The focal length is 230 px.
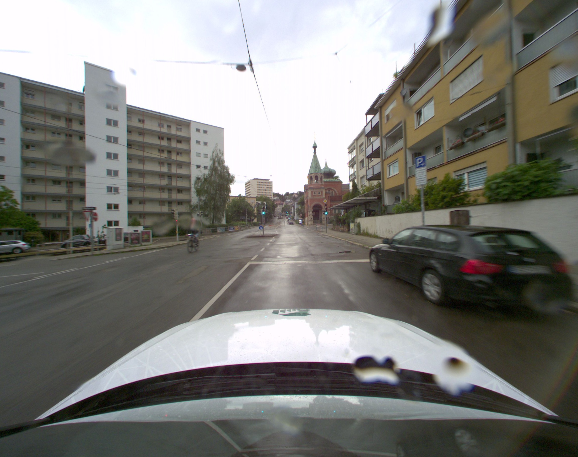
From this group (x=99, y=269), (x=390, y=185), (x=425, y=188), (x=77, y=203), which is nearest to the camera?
(x=99, y=269)

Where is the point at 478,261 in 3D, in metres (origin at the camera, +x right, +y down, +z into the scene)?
(2.86, 0.50, 3.53)

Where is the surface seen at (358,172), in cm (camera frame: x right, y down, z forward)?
(1216, -977, 4052)

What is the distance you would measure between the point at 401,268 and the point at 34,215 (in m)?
57.0

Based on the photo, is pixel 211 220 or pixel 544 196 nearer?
pixel 544 196

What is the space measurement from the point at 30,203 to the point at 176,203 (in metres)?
21.7

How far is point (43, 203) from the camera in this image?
38.1 meters

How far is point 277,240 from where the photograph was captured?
18182 mm

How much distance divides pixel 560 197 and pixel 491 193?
6.53 ft

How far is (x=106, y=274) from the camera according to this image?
718cm

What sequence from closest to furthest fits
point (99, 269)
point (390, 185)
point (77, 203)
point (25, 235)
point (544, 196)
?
point (544, 196), point (99, 269), point (390, 185), point (25, 235), point (77, 203)

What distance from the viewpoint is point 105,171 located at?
37.1 meters

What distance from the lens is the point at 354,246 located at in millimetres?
13089

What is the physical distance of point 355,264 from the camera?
780 cm

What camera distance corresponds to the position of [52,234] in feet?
133

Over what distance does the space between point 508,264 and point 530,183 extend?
5.66 m

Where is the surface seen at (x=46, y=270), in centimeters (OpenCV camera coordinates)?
(-889, 153, 852)

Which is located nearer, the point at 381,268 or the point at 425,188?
the point at 381,268

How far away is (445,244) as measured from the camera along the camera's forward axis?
402 centimetres

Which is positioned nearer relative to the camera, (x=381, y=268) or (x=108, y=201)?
(x=381, y=268)

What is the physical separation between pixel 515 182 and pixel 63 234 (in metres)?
54.7

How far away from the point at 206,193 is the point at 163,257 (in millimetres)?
36842

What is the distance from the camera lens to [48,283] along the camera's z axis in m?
6.19
